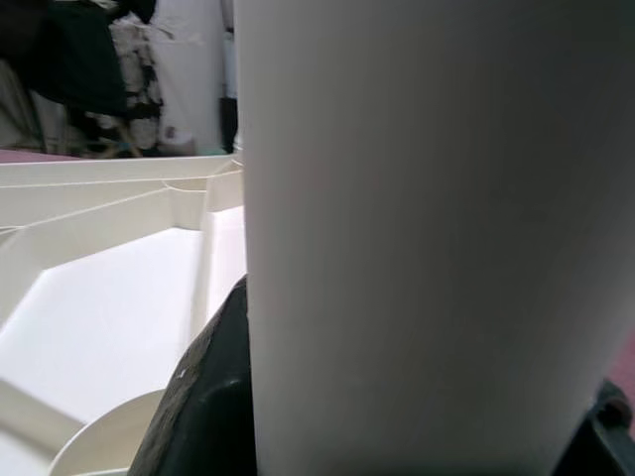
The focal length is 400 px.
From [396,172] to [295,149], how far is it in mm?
14

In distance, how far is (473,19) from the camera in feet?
0.15

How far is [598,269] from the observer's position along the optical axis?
52 mm

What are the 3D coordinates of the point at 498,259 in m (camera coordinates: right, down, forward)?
(0.023, 0.003, 0.050)

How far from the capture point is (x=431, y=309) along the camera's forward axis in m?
0.05

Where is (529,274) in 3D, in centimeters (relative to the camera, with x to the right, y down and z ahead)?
(2.7, 0.5, 5.1)

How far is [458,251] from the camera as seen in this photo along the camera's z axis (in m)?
0.05

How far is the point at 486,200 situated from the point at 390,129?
0.048 feet

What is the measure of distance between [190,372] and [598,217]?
6.0 centimetres

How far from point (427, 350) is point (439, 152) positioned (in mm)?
26

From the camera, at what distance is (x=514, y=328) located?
52 millimetres

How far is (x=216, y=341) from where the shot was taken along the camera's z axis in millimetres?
63

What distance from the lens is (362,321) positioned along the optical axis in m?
0.05

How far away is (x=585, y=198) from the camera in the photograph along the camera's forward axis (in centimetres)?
4.9

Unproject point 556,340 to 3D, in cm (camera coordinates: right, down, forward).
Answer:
(3.2, 1.4, 5.3)

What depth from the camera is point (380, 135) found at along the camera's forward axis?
5.0cm

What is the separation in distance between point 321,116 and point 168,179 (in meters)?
0.31
